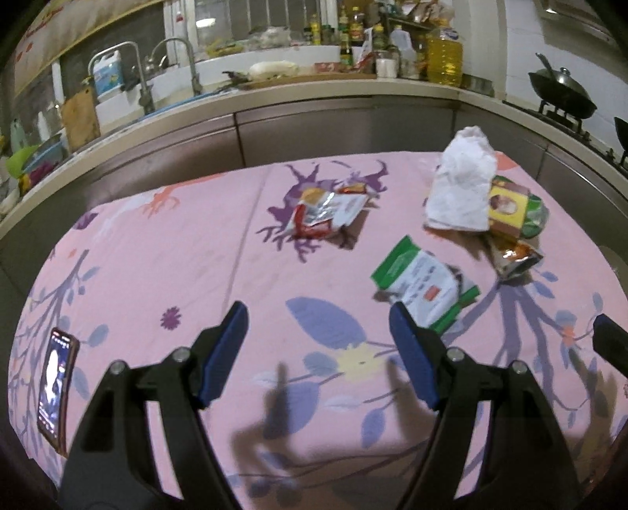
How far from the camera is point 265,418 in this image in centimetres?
13.4

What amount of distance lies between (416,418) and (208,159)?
60.0 cm

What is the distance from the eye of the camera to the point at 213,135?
47.8cm

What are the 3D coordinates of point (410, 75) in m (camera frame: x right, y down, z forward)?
(0.382, -0.712, 0.753)

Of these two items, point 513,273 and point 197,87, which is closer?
point 513,273

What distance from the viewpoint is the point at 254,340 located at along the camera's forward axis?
17.7 centimetres

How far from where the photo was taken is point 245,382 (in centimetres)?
15.3

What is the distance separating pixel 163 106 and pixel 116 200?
56.0 cm

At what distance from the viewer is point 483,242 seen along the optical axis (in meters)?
0.230

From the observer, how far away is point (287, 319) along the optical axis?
0.189m

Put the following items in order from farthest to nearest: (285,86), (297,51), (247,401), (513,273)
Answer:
(297,51) → (285,86) → (513,273) → (247,401)

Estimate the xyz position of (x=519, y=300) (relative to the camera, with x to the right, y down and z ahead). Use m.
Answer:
(0.199, 0.051, 0.173)

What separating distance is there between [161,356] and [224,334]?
0.458ft

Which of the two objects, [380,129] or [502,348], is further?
[380,129]

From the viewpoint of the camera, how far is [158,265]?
24.5 cm

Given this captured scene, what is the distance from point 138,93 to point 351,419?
1.113 m

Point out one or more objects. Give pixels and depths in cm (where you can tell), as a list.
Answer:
- crumpled white tissue (461, 184): 21.7 cm
- kitchen counter (298, 92): 48.6 cm
- small yellow box (508, 208): 18.5 cm
- big oil jug (446, 57)
- wok (561, 94)
- brown foil wrapper (514, 261): 17.2 cm

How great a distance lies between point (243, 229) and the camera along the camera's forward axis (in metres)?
0.276
